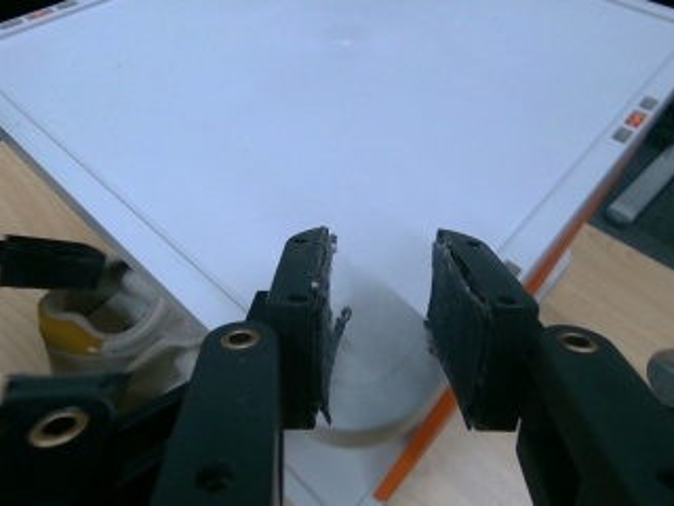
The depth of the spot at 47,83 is 18 cm.
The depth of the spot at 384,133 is 16 cm.
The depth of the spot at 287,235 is 13 cm.
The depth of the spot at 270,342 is 7 cm.
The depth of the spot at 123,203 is 13 cm.
